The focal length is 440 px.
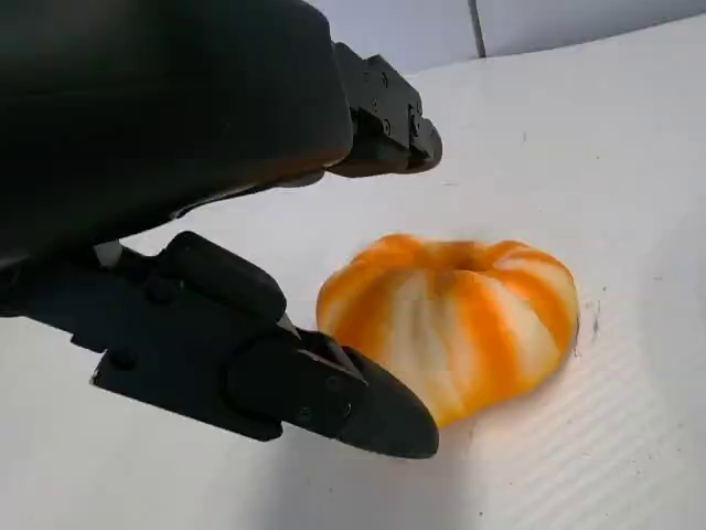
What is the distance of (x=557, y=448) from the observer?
15.3 cm

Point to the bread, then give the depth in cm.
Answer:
(452, 325), 15.4 cm

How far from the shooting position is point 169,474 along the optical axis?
0.206 m

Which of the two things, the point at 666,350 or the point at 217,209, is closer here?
the point at 666,350

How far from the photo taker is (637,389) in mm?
159

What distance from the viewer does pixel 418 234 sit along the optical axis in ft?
0.902

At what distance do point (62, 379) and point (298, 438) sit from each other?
206 mm

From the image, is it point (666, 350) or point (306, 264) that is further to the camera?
point (306, 264)

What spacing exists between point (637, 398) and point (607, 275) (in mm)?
65

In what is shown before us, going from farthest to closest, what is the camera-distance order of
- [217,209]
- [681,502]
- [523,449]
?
[217,209], [523,449], [681,502]

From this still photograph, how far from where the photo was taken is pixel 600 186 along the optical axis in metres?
0.250

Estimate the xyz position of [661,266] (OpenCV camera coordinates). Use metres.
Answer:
(0.137, 0.000, 0.196)

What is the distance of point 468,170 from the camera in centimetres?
30.9

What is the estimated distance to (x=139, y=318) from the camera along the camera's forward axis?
0.252 feet

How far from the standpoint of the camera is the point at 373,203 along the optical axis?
323mm

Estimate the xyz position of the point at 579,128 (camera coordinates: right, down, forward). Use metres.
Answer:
(0.153, -0.096, 0.299)

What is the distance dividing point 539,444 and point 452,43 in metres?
0.412

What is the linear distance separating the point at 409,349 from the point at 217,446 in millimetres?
116
